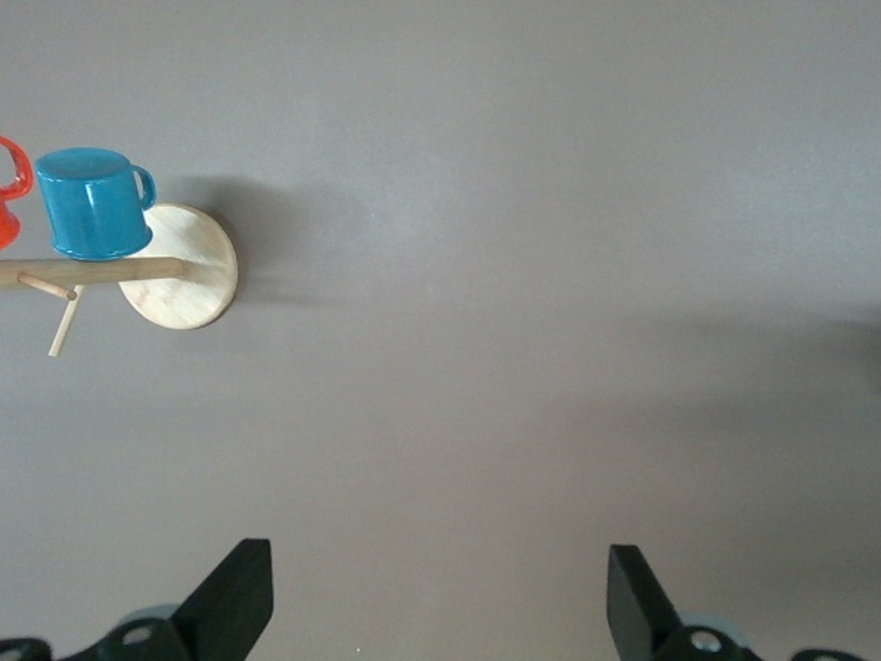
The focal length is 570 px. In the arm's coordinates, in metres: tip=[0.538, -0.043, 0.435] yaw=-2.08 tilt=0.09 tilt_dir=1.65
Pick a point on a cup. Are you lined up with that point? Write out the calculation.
Cup: at (96, 207)
Going straight down, the gripper lands at: (500, 361)
Offset right in the image ≈ -0.309 m
Offset up in the image ≈ 0.146 m
Image right, in the arm's axes = (cos(yaw), sin(yaw)) = (cos(-2.08), sin(-2.08)) = (-0.487, -0.873)
Image up, in the arm's axes = (-sin(yaw), cos(yaw)) = (0.873, -0.487)
Move = offset right · image right + offset up · image up = -0.309 · (-0.487, -0.873) + 0.146 · (0.873, -0.487) = (0.278, 0.199) m
New position = tip + move = (0.538, -0.043) + (0.278, 0.199) = (0.816, 0.156) m
Distance to move = √(0.278² + 0.199²) = 0.342 m
Lined up (within 0.02 m)? 0.342 ≥ 0.02, so no
